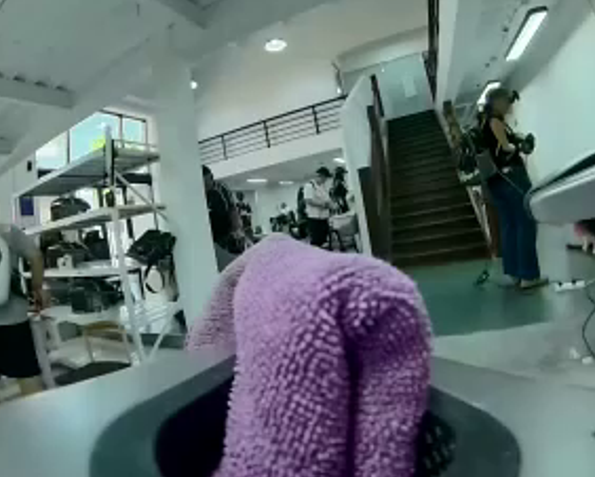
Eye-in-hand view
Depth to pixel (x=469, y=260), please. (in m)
It's about 3.23 m away.
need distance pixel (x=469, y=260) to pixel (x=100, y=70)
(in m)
I'd say 4.29 m.
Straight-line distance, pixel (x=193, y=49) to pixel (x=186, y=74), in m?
Around 0.24 m.
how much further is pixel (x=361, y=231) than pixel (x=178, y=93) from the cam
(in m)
1.48 m behind.
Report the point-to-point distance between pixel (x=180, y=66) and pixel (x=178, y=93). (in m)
Just about 0.25 m.
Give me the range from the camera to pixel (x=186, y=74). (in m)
The depth is 2.29 m.
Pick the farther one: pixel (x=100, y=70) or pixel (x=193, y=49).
I'd go with pixel (x=100, y=70).
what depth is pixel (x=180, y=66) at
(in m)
Close to 2.23 m.
